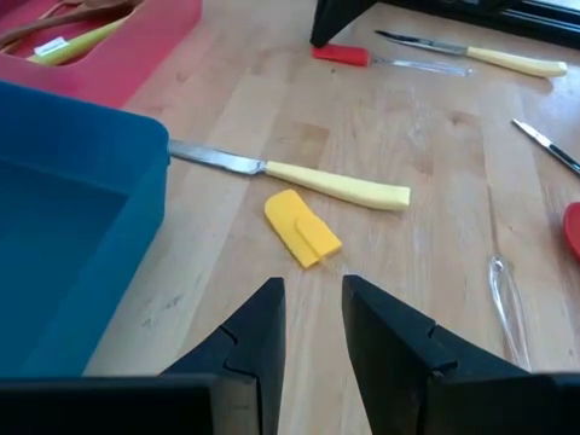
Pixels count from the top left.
[request] Need depth of the surface at 199,61 from the camera.
(a) 0.09 m
(b) 0.18 m
(c) 0.81 m
(d) 0.39 m
[reply] d
[request] Need depth of the surface at 33,319 from the camera.
(a) 0.21 m
(b) 0.13 m
[reply] a
[request] Need depth of the surface at 402,284 from the camera.
(a) 0.13 m
(b) 0.06 m
(c) 0.26 m
[reply] c
[request] Need depth of the surface at 57,125 from the camera.
(a) 0.11 m
(b) 0.24 m
[reply] b
[request] Need depth of the surface at 552,237 from the camera.
(a) 0.56 m
(b) 0.31 m
(c) 0.17 m
[reply] b
[request] Need depth of the surface at 377,161 from the camera.
(a) 0.33 m
(b) 0.21 m
[reply] a
